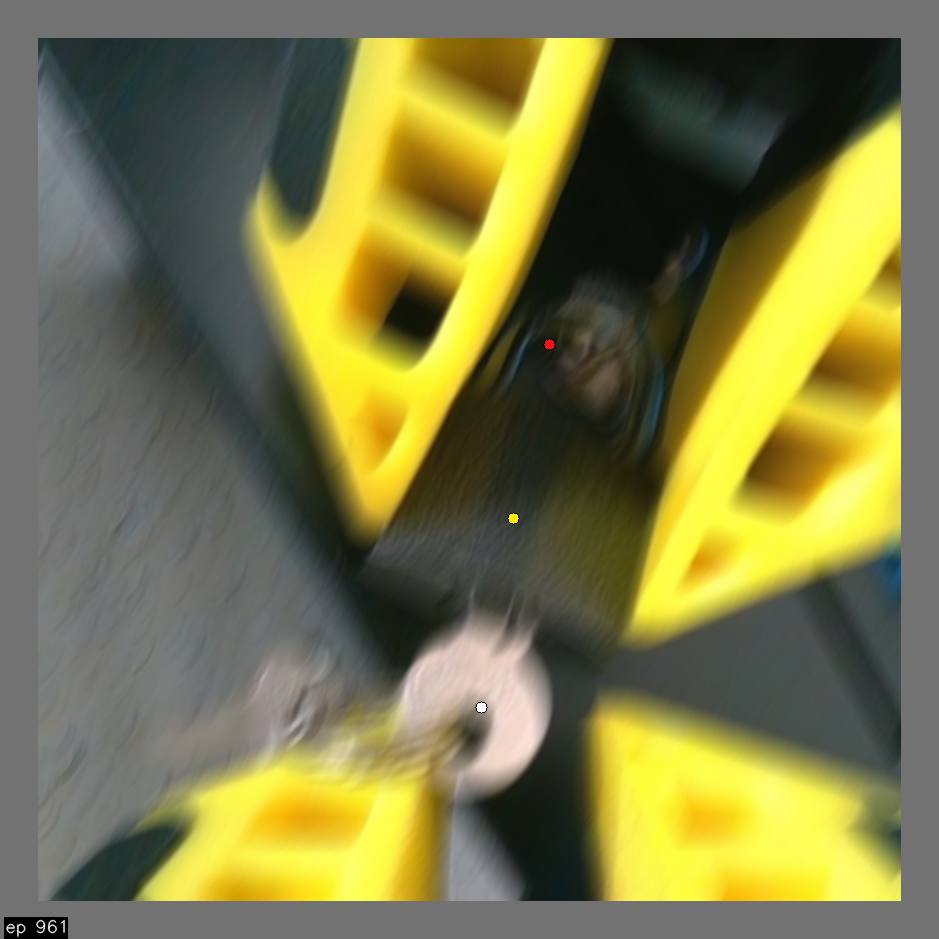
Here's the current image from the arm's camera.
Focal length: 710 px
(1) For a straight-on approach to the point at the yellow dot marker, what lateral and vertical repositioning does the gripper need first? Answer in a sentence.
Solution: I'd say 0.001 m left and 0.032 m up.
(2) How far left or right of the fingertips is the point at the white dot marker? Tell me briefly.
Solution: Estimate: 0.004 m left.
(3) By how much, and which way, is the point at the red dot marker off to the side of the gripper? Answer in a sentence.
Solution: I'd say 0.004 m right.
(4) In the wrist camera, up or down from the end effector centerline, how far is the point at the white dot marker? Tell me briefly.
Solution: About 0.014 m up.
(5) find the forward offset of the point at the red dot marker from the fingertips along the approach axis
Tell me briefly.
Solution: Approx. 0.032 m.
